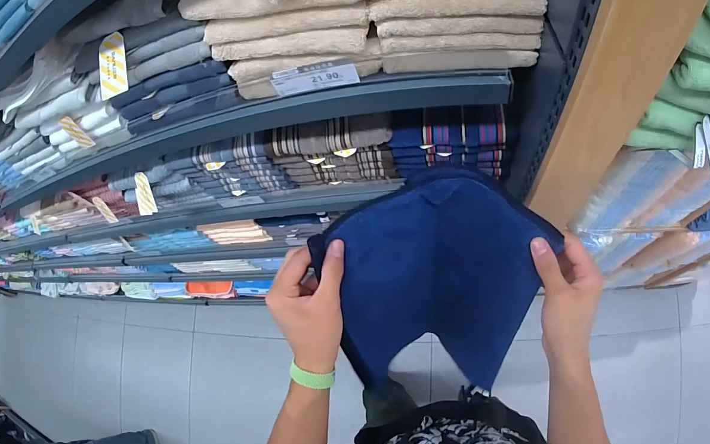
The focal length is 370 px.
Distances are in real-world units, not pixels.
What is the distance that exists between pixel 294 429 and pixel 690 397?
1.667m

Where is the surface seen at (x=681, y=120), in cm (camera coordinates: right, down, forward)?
(33.0, -11.9, 25.5)

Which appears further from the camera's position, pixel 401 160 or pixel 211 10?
pixel 401 160

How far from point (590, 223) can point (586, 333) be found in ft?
1.255

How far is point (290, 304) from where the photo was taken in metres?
0.340

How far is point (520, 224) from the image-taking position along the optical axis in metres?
0.337

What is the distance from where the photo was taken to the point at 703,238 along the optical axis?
0.592 meters

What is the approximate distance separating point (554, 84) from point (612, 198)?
1.026ft

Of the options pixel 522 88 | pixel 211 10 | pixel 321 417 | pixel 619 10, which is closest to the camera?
pixel 619 10

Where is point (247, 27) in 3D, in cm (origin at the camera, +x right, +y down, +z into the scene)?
(-11.5, -20.6, 33.5)

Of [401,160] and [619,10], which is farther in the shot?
[401,160]

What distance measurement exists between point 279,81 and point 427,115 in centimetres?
22.0

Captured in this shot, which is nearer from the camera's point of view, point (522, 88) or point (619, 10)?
point (619, 10)

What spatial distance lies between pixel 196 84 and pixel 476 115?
0.380 metres

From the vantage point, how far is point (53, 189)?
0.621 metres

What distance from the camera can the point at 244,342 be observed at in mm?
1573

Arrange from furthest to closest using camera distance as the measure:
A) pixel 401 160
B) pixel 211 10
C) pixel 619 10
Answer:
pixel 401 160
pixel 211 10
pixel 619 10

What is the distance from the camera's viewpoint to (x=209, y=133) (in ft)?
1.750

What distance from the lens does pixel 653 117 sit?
0.270 metres

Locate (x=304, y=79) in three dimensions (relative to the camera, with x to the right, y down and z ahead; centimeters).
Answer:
(-6.0, -16.5, 40.0)

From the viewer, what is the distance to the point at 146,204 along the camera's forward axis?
632 mm

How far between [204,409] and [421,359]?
1.100 metres

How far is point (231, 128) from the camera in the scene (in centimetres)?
53.4
